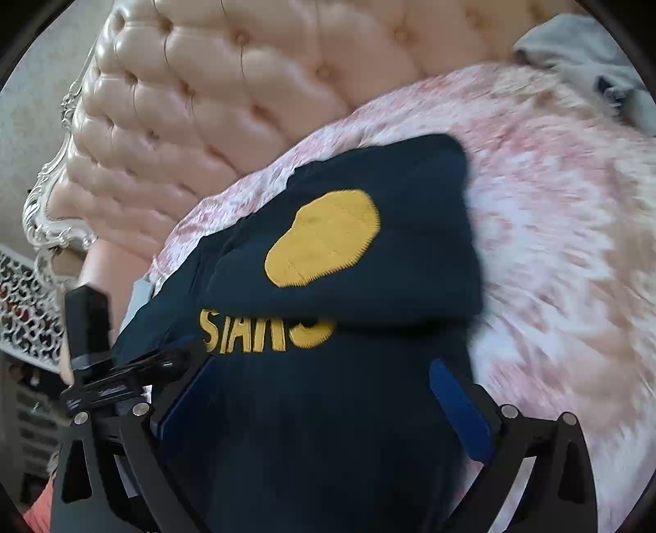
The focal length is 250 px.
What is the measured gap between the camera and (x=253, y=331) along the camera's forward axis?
0.654 ft

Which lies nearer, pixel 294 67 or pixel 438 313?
pixel 438 313

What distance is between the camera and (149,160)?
1.315 feet

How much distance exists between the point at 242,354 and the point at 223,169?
1.320 ft

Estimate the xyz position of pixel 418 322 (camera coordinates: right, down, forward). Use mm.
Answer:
(46, 20, 118)

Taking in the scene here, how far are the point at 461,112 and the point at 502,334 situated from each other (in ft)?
0.710

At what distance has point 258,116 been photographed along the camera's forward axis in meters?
0.344

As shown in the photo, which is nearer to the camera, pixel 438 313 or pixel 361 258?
pixel 438 313

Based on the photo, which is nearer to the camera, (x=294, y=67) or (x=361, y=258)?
(x=361, y=258)

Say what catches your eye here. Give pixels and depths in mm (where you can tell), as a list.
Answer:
- sweater [427,235]: 120 mm
- grey garment [591,53]

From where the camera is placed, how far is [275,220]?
0.217 m

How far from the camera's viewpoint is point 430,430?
0.100 metres

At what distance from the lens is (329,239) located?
0.537 feet

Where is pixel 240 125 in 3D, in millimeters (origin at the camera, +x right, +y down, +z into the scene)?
(-144, -269, 357)

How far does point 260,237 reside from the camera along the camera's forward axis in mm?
221

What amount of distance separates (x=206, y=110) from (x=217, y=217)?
19.7cm

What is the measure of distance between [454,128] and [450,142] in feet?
0.209

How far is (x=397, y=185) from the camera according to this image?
14.6cm
